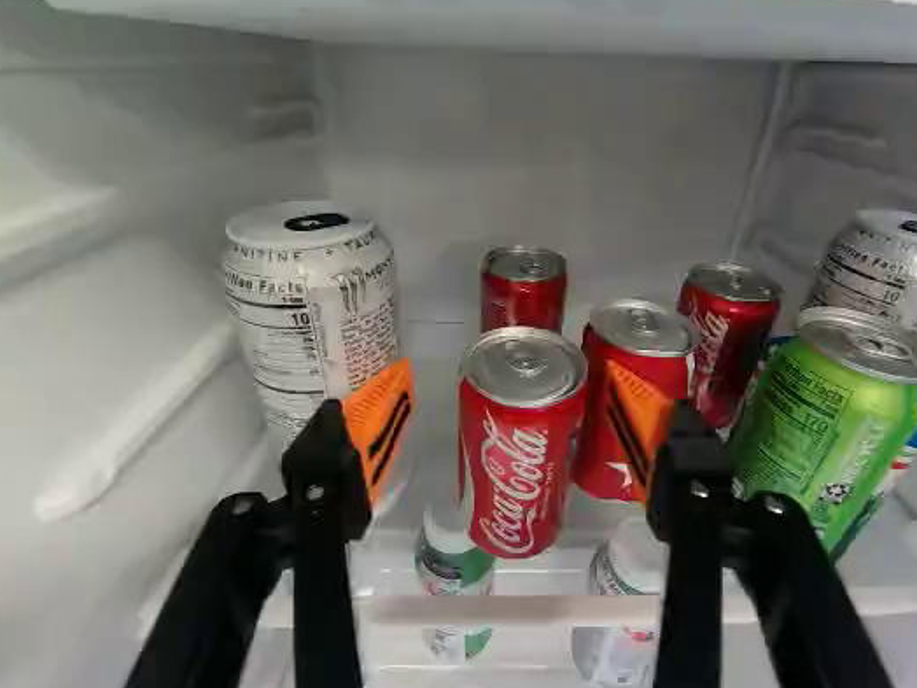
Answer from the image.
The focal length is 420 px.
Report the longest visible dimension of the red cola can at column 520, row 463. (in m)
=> 0.110
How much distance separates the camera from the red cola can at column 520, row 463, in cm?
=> 17.1
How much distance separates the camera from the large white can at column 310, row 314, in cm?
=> 15.3
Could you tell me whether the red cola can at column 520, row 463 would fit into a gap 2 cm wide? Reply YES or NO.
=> NO
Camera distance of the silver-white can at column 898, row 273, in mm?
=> 187
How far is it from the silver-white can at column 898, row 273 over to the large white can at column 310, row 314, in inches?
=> 9.9
